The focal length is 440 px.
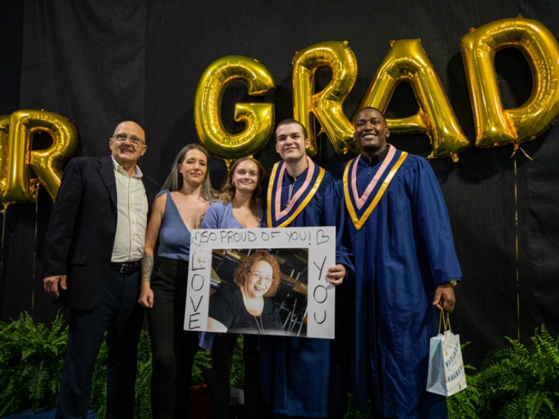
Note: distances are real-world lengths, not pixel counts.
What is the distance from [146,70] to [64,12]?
990 mm

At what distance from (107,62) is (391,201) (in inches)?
116

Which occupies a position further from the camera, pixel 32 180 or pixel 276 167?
pixel 32 180

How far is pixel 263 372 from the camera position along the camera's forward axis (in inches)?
88.5

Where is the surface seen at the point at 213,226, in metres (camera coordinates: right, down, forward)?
(-0.36, 0.09, 2.46)

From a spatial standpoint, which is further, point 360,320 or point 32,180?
point 32,180

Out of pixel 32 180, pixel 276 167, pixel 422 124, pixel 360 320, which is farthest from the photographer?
pixel 32 180

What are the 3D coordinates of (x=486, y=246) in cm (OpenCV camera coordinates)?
(145, 26, 311)

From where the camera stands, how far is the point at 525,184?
309 cm

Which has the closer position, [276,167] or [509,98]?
[276,167]

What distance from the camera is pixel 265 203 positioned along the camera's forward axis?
2.66m

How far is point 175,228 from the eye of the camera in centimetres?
250

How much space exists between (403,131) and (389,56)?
1.76 feet

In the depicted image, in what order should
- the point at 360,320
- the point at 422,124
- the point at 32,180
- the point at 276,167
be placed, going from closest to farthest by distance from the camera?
the point at 360,320, the point at 276,167, the point at 422,124, the point at 32,180

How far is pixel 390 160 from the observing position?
228 centimetres

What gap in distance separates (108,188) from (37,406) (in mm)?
1890

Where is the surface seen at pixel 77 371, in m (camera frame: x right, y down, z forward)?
(-1.04, 0.83, 2.28)

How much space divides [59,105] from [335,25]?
2487 mm

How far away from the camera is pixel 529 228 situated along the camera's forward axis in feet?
10.1

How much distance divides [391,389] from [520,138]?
1919mm

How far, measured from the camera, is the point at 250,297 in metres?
2.13

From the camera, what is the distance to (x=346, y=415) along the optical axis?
2801 millimetres

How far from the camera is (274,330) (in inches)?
81.8
